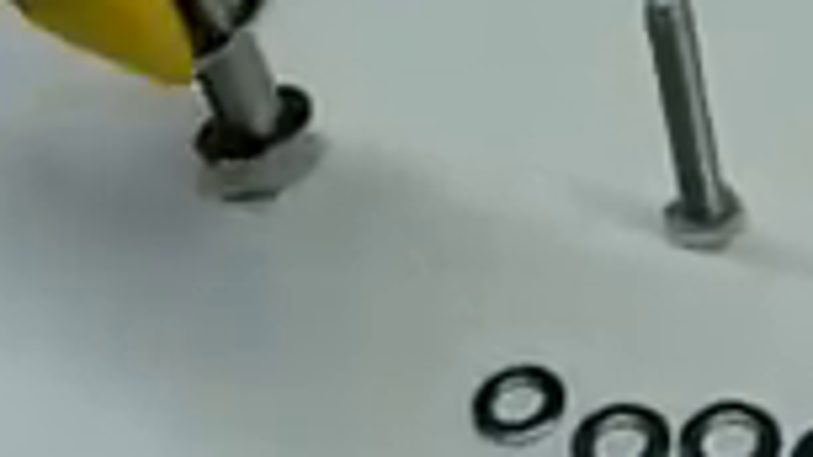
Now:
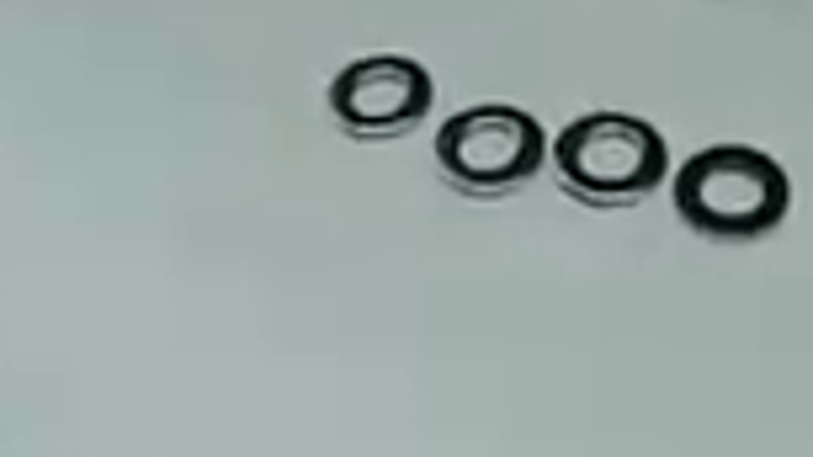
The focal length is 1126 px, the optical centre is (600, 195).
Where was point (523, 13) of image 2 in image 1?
[641, 315]
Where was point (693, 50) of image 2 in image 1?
[798, 334]
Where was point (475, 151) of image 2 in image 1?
[608, 448]
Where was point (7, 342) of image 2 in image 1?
out of view
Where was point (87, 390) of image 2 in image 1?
out of view
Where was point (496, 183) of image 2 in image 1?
out of view
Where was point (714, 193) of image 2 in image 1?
out of view
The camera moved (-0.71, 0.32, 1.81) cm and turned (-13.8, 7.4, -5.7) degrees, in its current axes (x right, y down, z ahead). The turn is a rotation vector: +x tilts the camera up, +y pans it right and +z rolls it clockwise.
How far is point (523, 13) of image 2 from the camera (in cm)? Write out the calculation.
Match in image 1: (641, 315)
Lens distortion: small
With the camera's turn undone = (641, 315) rotated by (13.8, -7.4, 5.7) degrees = (496, 39)
Shift in x = 496 − 523 = -27 px
Pixels from centre = 496 − 600 = -104 px
Depth = (focal length × move right − pixels from centre × move ahead) / shift = (1126 × (-0.71) − (-104) × 1.81) / (-27) = (-799.46 − (-188.24)) / (-27) = -611.22 / (-27) = 22.6 cm
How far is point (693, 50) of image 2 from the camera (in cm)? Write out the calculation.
Match in image 1: (798, 334)
Lens distortion: small
With the camera's turn undone = (798, 334) rotated by (13.8, -7.4, 5.7) degrees = (649, 73)
Shift in x = 649 − 693 = -44 px
Pixels from centre = 649 − 600 = 49 px
Depth = (focal length × move right − pixels from centre × move ahead) / shift = (1126 × (-0.71) − 49 × 1.81) / (-44) = (-799.46 − 88.69) / (-44) = -888.15 / (-44) = 20.2 cm
